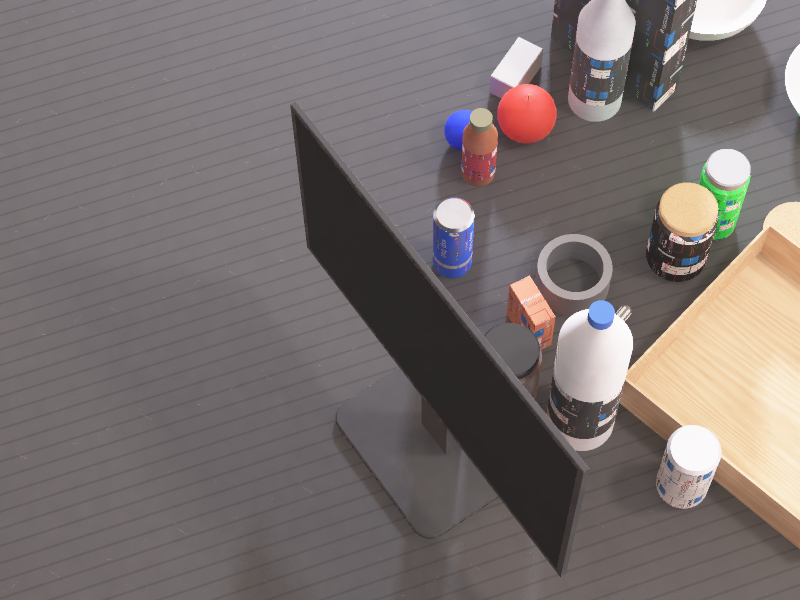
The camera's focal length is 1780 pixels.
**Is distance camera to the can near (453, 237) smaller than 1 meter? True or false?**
false

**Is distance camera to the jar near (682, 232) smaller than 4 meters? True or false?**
true

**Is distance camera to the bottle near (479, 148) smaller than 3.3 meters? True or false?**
true

